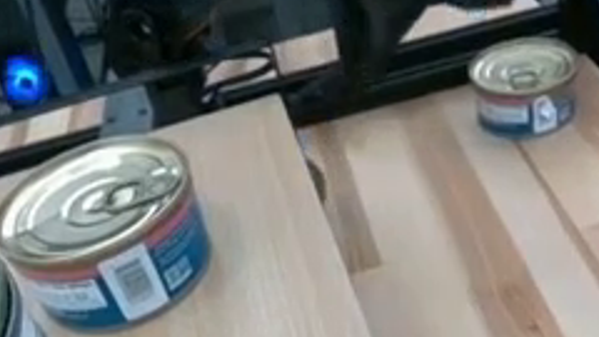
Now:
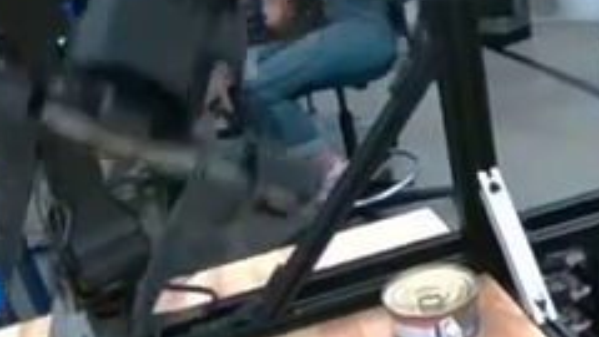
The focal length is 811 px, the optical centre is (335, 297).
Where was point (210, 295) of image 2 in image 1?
[278, 70]
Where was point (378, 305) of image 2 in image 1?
[463, 83]
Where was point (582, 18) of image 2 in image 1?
out of view
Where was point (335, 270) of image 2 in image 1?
[418, 44]
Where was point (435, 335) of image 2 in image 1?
[527, 116]
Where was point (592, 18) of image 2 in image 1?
out of view
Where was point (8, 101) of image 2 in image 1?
moved
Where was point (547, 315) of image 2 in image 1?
out of view
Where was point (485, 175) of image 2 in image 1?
out of view
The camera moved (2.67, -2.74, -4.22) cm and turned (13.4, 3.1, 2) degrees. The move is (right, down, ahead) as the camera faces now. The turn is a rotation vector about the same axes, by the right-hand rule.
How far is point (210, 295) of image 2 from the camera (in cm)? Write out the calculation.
Same point in image 1: (278, 70)
Lens distortion: small
Without the rotation = (278, 70) rotated by (-13.4, -3.1, -2) degrees = (232, 267)
Shift in y = 267 - 295 = -28 px
Pixels from centre = 267 - 297 = -30 px
Depth = (focal length × move down - pixels from centre × move ahead) / shift = (811 × (-2.74) - (-30) × (-4.22)) / (-28) = (-2222.14 - 126.6) / (-28) = -2348.74 / (-28) = 83.9 cm
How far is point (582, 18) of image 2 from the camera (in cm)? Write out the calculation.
Same point in image 1: out of view, so can't triangulate
Estimated depth ≈ 458.5 cm
